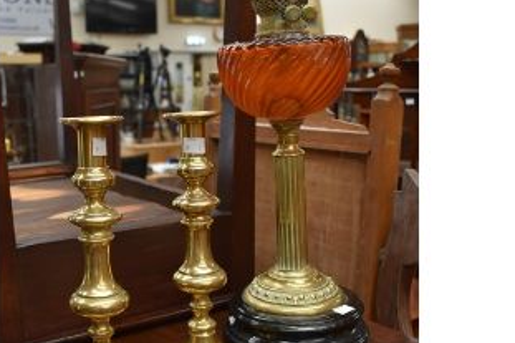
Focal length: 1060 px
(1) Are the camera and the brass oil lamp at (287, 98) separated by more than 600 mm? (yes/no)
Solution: Yes.
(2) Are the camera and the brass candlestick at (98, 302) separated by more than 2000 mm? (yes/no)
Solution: No.
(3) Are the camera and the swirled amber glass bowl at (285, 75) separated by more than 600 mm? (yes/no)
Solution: Yes.
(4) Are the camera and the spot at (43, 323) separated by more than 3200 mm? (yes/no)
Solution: No.
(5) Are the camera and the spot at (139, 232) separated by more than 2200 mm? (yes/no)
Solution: No.
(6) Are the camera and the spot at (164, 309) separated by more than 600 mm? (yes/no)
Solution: Yes.
